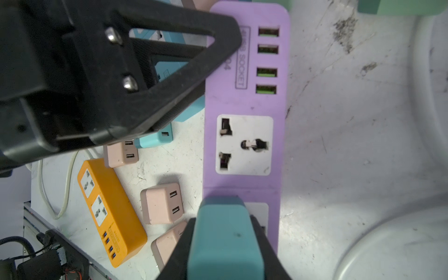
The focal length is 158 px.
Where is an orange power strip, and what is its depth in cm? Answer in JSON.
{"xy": [109, 213], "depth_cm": 22.7}
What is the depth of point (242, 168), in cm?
9.4
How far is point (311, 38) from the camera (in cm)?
14.0
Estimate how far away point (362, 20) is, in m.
0.124
